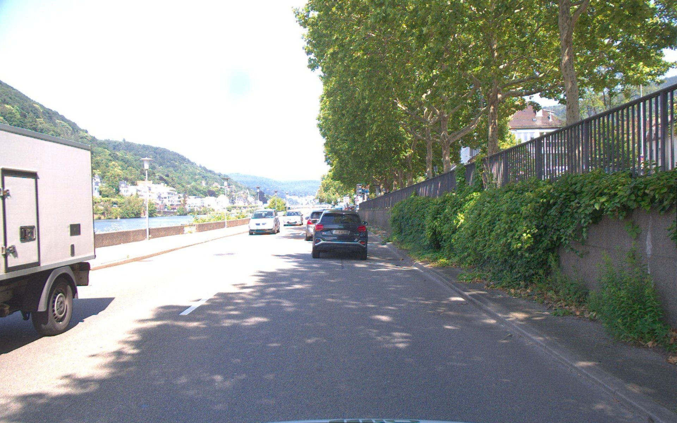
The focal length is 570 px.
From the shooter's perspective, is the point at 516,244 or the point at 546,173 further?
the point at 546,173

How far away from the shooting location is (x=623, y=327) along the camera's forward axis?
229 inches

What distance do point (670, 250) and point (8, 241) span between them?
7087mm

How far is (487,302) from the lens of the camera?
896 centimetres

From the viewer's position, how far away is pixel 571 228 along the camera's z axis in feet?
25.8

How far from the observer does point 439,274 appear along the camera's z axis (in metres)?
12.9

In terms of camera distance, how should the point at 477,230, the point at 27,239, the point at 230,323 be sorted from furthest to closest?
the point at 477,230, the point at 230,323, the point at 27,239

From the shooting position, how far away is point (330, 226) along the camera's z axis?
1775 centimetres

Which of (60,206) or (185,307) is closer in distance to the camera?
(60,206)

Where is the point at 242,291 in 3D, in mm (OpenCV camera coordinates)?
(-1929, 1512, 10778)

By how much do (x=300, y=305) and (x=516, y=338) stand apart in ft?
12.2

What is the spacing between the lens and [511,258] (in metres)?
9.82

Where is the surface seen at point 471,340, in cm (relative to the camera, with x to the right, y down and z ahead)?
(154, 152, 684)

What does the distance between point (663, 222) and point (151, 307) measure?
729cm

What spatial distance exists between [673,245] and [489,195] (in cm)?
615

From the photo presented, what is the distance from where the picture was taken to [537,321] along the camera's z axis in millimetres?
7354

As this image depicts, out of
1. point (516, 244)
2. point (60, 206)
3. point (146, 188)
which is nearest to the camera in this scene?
point (60, 206)

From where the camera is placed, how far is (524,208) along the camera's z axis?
8.93 m

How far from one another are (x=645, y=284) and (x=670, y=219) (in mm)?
718

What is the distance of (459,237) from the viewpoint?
13.9 metres

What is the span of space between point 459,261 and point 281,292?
16.9ft

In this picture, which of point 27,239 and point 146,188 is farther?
point 146,188

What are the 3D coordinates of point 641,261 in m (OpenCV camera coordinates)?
(3.38, 0.58, 6.45)
